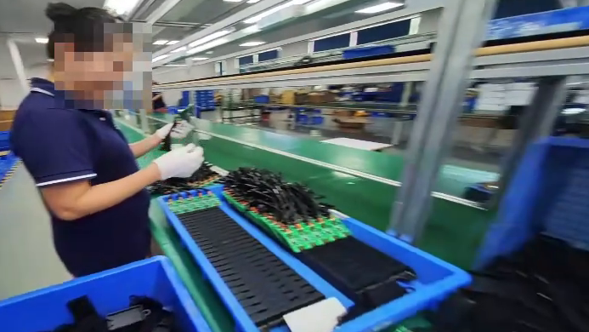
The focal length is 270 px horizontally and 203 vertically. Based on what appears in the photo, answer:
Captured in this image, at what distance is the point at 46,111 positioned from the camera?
377 mm

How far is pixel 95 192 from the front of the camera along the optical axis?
1.412 ft

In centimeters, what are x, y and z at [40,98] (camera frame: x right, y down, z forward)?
(-46.7, -16.9, 37.5)

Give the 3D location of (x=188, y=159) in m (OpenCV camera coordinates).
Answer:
(-0.223, -0.015, 0.548)

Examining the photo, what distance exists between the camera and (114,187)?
1.502 ft

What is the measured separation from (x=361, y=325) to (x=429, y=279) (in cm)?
22.0

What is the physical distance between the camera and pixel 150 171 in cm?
50.1

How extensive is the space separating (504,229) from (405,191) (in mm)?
153

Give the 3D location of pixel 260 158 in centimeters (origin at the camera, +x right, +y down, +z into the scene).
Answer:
(-18.4, -5.1, 150.9)

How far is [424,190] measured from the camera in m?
0.583

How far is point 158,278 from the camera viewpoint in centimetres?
52.8

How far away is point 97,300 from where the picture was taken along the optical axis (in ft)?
1.495

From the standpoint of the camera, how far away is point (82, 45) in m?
0.419

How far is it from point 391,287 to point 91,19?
34.06 inches

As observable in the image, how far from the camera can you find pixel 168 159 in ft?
1.716
